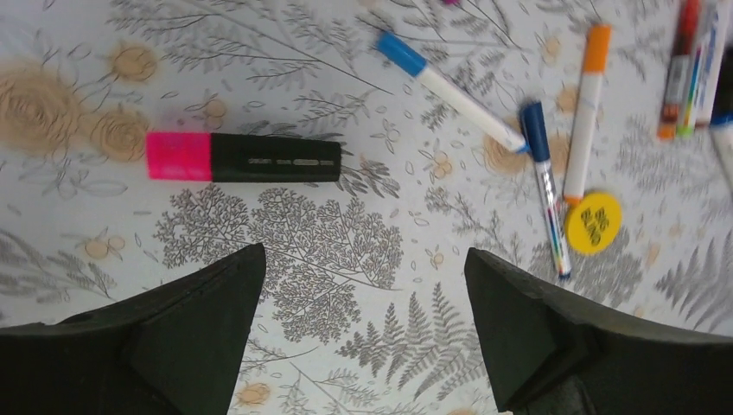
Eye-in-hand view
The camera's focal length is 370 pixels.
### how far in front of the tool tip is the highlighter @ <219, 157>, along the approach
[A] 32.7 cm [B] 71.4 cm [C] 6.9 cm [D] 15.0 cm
C

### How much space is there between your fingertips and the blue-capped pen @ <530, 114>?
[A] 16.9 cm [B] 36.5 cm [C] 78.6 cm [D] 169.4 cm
A

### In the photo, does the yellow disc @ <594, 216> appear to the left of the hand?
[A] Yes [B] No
B

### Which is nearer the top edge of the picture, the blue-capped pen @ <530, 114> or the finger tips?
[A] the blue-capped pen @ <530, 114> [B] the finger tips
A

